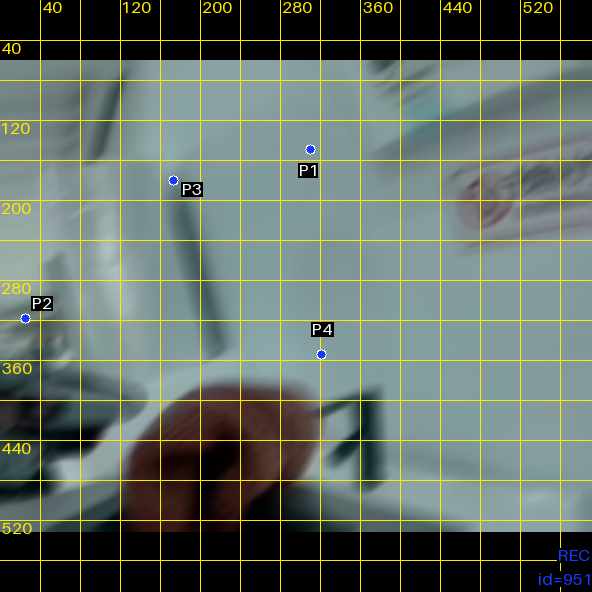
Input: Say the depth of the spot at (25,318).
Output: 349.6 cm.
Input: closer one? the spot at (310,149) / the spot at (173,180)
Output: The spot at (310,149).
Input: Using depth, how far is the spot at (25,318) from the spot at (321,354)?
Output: 622.1 cm.
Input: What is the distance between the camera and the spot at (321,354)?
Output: 59.1 cm.
